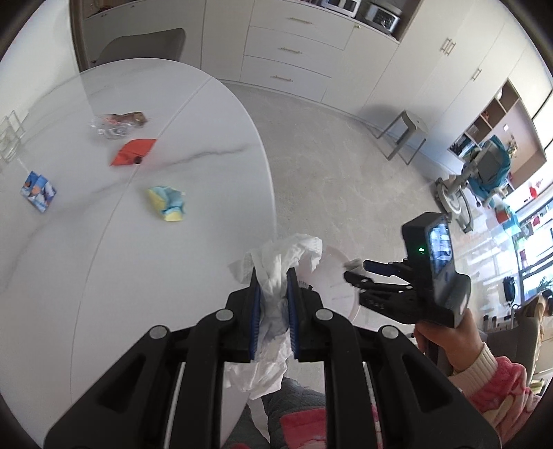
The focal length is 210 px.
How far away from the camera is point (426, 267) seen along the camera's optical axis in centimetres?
15.4

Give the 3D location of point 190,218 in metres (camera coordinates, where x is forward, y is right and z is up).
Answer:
(0.262, -0.106, 0.009)

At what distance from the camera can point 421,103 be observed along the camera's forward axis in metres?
1.393

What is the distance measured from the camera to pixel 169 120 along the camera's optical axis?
333 mm

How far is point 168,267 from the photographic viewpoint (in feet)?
0.754

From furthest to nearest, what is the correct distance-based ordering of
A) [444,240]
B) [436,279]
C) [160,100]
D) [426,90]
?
[426,90]
[160,100]
[444,240]
[436,279]

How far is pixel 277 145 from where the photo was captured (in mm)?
1404

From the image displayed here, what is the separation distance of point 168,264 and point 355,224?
120.2 centimetres

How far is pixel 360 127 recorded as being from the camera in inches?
69.73

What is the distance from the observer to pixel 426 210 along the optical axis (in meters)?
1.503

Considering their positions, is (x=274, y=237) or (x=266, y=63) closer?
(x=274, y=237)

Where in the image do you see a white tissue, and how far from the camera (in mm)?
(277, 266), 118 mm

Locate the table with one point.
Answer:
(86, 263)

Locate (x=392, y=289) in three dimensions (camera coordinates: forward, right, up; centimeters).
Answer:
(21.2, 13.9, -7.5)

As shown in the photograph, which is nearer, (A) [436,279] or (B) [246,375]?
(B) [246,375]

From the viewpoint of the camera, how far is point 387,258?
47.05 inches

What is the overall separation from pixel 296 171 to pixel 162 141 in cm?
109.4

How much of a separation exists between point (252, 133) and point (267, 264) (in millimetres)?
299

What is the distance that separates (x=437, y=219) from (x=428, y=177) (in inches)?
86.59
